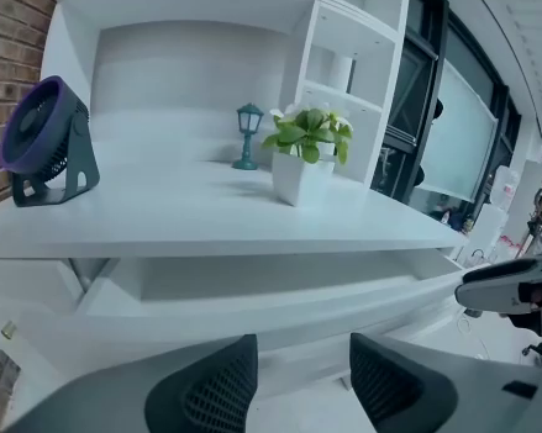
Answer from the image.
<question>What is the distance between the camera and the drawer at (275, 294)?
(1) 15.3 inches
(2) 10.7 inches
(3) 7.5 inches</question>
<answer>(2) 10.7 inches</answer>
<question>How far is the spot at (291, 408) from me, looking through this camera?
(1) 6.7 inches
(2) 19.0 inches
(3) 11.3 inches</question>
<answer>(2) 19.0 inches</answer>
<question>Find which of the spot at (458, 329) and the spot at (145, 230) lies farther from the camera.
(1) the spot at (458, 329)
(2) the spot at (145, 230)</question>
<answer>(1) the spot at (458, 329)</answer>
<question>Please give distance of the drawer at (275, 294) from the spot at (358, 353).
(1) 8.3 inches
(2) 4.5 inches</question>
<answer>(1) 8.3 inches</answer>
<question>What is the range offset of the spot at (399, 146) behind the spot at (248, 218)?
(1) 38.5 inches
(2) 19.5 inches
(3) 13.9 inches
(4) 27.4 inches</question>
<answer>(1) 38.5 inches</answer>
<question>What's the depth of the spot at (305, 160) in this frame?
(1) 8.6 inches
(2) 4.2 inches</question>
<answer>(1) 8.6 inches</answer>
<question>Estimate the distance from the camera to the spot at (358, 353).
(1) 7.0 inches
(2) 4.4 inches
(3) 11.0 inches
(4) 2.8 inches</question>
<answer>(4) 2.8 inches</answer>
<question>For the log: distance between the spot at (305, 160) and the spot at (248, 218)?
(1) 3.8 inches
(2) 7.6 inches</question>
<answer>(1) 3.8 inches</answer>
